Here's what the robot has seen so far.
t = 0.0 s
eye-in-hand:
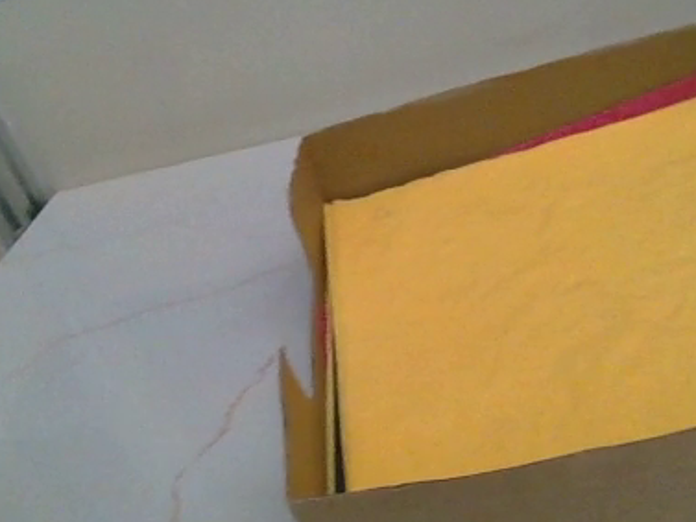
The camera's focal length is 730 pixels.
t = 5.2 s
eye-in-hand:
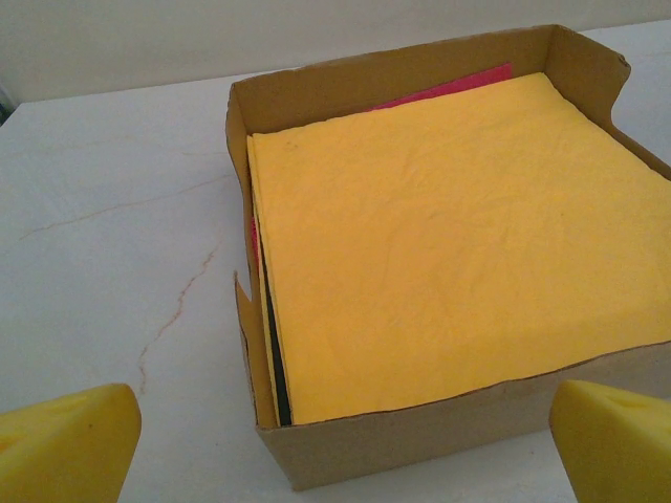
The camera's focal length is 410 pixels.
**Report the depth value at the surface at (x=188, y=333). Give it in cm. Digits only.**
19.3

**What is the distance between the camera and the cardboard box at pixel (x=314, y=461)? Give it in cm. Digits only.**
12.3

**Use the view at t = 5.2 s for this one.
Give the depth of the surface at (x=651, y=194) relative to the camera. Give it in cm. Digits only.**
19.7

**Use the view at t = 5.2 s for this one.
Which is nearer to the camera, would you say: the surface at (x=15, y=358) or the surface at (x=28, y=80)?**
surface at (x=15, y=358)

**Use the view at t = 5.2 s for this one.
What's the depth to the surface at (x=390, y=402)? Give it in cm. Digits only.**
14.5

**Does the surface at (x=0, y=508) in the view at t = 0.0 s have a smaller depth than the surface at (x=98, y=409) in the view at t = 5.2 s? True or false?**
False.

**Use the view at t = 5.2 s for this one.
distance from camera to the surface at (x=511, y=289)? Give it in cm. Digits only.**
17.0

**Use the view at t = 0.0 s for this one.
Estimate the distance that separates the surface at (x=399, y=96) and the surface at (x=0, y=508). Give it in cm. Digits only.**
35.6

